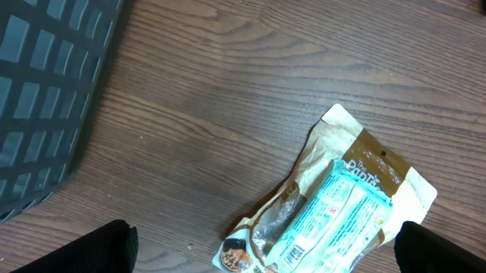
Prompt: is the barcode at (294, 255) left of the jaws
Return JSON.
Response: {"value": false}

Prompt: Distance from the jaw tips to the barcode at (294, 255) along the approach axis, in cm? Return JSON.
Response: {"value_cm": 11.0}

